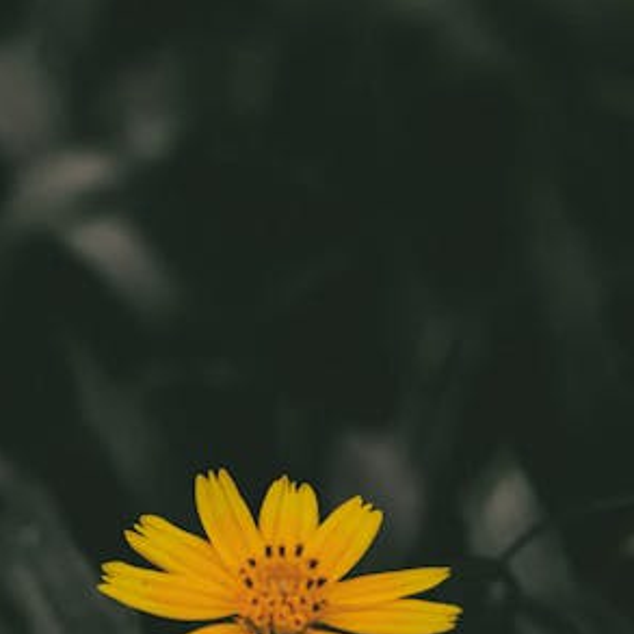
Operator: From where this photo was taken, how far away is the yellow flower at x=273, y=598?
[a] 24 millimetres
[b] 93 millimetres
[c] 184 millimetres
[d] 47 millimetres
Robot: c
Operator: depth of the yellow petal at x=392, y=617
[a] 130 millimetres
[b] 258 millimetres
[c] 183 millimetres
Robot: c
